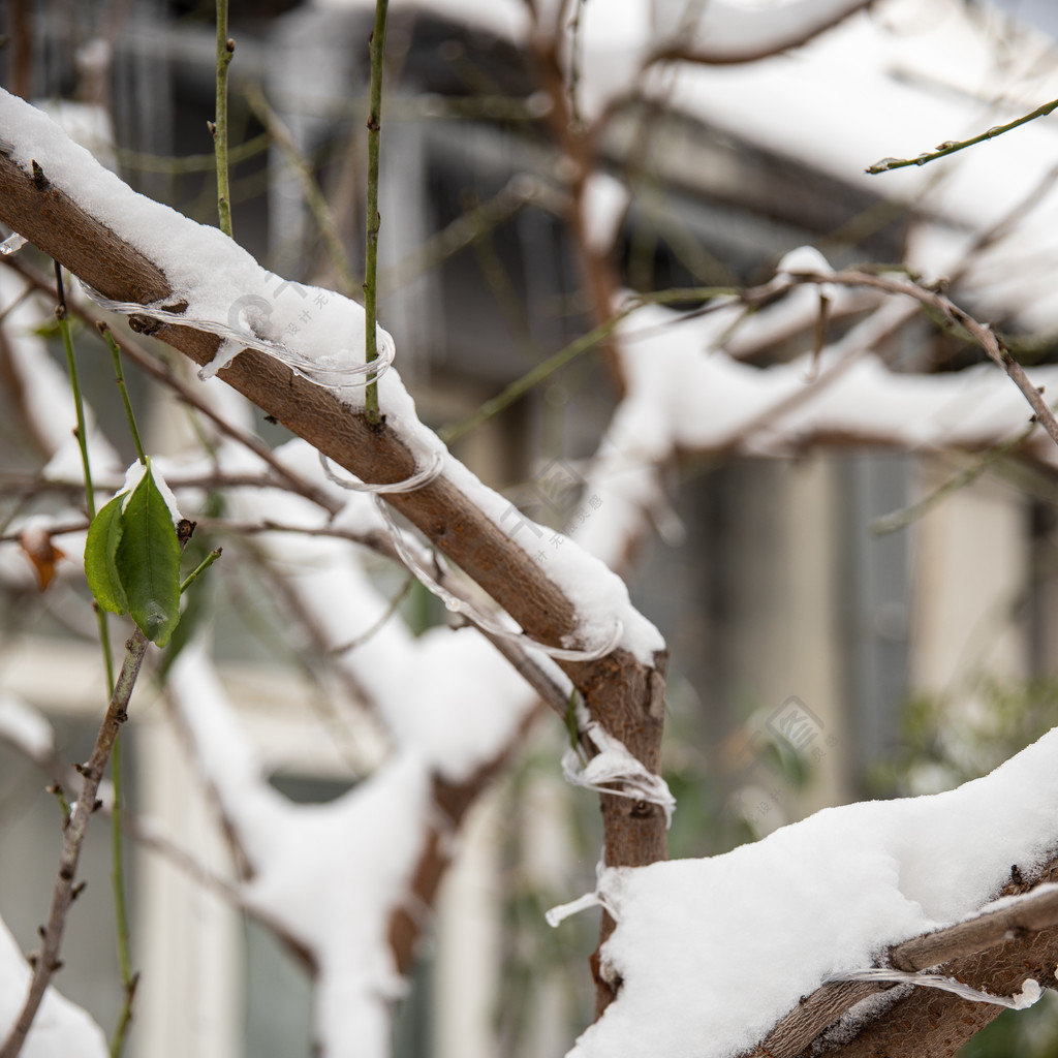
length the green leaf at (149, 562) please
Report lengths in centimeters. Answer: about 5.7 cm
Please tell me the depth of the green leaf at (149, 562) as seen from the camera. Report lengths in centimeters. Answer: about 53.3 cm
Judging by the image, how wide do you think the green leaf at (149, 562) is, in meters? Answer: about 0.019 m
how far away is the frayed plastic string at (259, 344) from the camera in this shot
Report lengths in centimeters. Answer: about 54.0 cm
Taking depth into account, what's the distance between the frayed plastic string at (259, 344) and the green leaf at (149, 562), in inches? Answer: about 3.0 in
